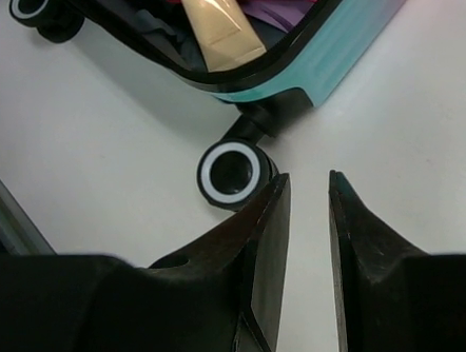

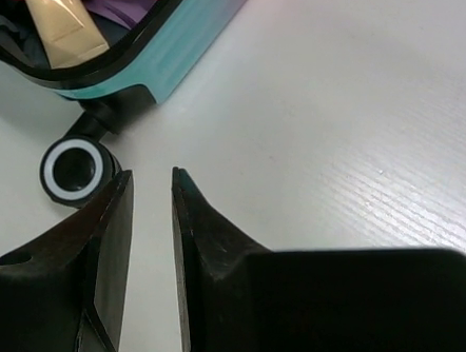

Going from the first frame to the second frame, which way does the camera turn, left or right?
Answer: right
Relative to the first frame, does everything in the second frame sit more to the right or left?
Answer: left
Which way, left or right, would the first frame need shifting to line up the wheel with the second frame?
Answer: left
